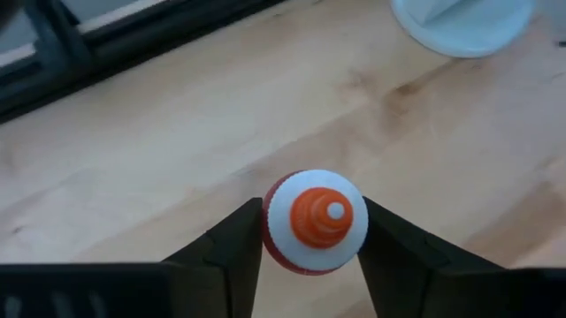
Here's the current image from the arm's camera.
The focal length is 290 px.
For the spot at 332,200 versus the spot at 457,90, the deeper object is the spot at 457,90.
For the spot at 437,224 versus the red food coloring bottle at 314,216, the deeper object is the spot at 437,224.
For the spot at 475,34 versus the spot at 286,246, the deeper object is the spot at 475,34.
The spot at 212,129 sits 0.189 metres from the camera.
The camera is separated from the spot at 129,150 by 0.184 metres.
